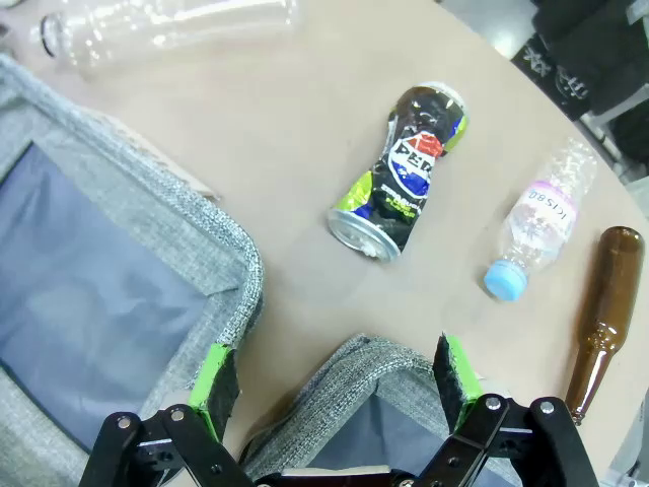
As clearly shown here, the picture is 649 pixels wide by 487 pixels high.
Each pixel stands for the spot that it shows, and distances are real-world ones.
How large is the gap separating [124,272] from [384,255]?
18.4cm

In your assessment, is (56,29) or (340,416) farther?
(56,29)

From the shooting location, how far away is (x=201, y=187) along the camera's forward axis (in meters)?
0.253

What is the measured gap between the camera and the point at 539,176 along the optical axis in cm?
26.8

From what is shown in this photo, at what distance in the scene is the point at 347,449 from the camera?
24.0cm

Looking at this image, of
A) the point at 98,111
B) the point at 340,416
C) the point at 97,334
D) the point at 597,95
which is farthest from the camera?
the point at 597,95

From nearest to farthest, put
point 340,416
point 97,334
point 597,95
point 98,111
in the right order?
1. point 340,416
2. point 97,334
3. point 98,111
4. point 597,95

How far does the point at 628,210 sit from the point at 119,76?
1.766ft

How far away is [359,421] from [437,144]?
0.662 ft

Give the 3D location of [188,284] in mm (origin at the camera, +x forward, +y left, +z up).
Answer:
(241, 94, -23)

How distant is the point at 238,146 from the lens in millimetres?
266

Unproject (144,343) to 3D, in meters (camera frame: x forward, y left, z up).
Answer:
(0.231, 0.126, -0.065)

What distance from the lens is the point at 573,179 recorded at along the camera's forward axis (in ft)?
0.845

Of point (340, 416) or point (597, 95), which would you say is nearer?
point (340, 416)

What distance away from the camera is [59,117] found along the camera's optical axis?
18.1 centimetres

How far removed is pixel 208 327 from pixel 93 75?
0.802 ft

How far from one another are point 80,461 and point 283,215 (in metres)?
0.244

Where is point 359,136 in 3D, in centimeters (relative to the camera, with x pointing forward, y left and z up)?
(28.0, -2.7, 9.0)

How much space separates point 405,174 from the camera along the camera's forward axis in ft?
0.755

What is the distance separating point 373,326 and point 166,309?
147 millimetres

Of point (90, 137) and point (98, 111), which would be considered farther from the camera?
point (98, 111)

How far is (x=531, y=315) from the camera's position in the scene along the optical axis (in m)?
0.281

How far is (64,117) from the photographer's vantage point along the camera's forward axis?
178 mm
